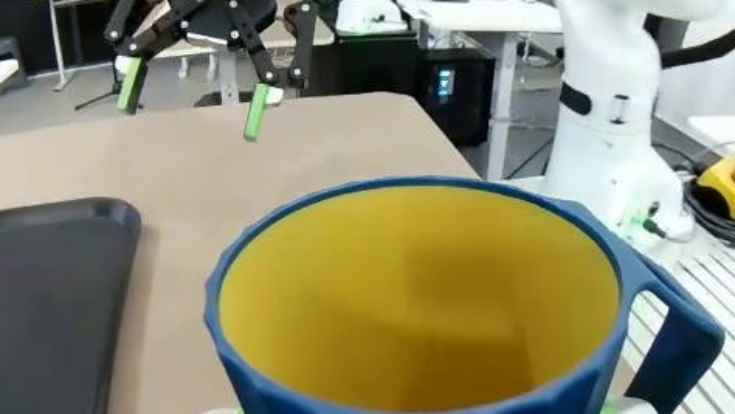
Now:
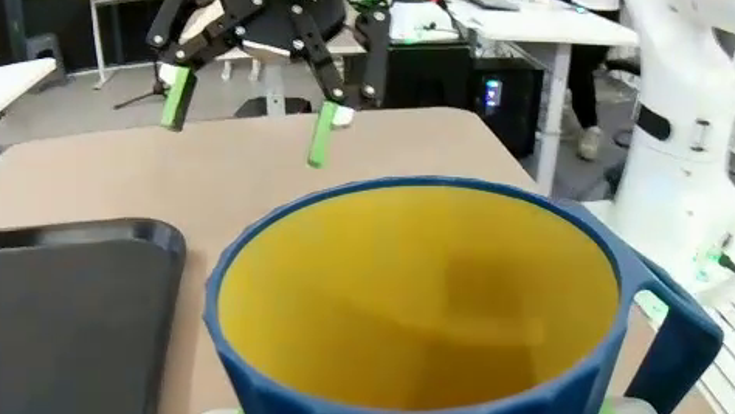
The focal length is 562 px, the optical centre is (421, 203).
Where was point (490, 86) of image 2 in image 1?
[443, 75]
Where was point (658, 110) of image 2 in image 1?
[578, 87]
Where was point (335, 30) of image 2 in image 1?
[268, 21]
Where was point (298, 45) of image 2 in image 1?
[234, 35]
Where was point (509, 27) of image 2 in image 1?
[457, 17]
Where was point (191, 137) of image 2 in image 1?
[147, 123]
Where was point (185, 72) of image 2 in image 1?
[137, 61]
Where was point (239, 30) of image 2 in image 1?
[183, 23]
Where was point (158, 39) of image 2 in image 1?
[114, 34]
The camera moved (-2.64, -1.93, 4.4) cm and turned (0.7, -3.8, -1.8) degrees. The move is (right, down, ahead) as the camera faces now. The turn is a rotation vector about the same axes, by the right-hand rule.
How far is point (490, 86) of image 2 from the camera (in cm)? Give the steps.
Match in image 1: (443, 75)
Lens distortion: small
Corrected for the turn = (443, 75) rotated by (-0.7, 3.8, 1.8) degrees = (484, 83)
Shift in x = 484 − 490 = -6 px, too small to triangulate
Estimated depth ≈ 257.2 cm
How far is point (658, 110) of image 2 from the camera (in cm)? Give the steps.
Match in image 1: (578, 87)
Lens distortion: too large to triangulate
Estimated depth ≈ 54.6 cm
